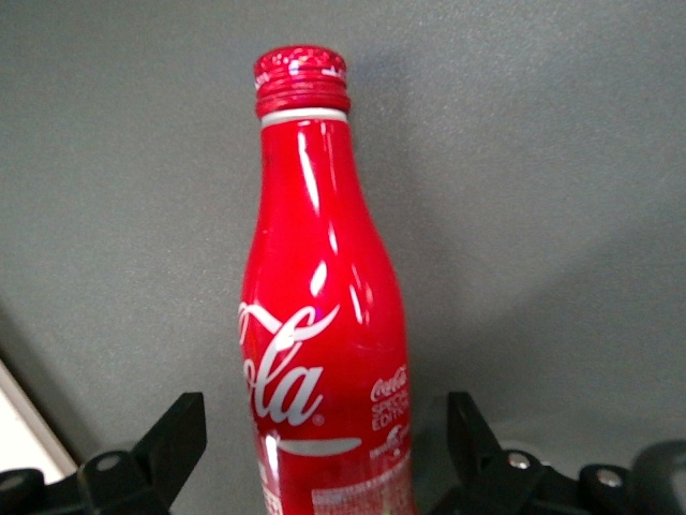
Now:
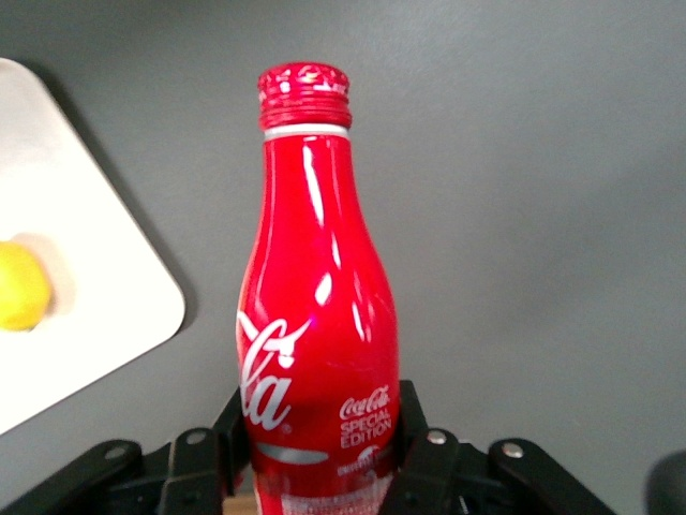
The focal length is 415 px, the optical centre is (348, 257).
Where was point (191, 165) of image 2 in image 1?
[80, 216]
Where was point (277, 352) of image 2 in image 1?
moved
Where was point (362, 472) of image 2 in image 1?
moved
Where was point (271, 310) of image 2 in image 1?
moved
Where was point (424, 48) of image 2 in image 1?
out of view
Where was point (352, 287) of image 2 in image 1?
moved
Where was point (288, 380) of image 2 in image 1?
moved
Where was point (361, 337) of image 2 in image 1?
moved
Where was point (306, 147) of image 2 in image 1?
moved
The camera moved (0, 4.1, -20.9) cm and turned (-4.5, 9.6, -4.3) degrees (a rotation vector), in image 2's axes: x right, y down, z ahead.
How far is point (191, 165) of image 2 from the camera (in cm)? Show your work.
Same point in image 1: (80, 216)
Lens distortion: small
Without the rotation = (80, 216) rotated by (4.5, -9.6, 4.3) degrees = (-31, 149)
Parallax in x = -31 - 191 = -222 px
Pixels from centre = -31 - 348 = -379 px
Depth = (focal length * move right - pixels from centre * move ahead) / parallax = (415 * 0 - (-379) * (-20.9)) / (-222) = (0 - 7921.1) / (-222) = -7921.1 / (-222) = 35.7 cm
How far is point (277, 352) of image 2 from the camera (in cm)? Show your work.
Same point in image 1: it moved, so can't triangulate
Depth by eye: about 11.0 cm
